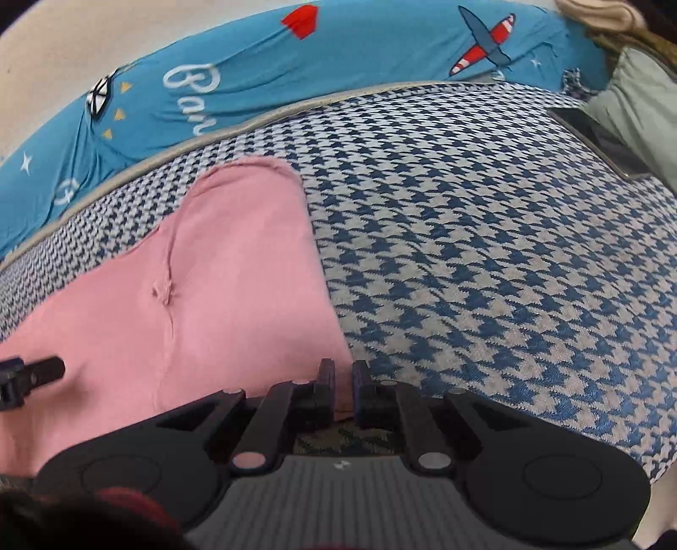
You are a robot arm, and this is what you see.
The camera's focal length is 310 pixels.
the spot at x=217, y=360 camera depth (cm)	16.1
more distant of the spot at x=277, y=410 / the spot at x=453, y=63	spot at x=453, y=63
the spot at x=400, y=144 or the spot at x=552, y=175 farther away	spot at x=400, y=144
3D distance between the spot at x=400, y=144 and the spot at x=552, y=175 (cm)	15.4
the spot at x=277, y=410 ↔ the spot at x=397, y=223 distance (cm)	18.0
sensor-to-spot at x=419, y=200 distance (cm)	23.7
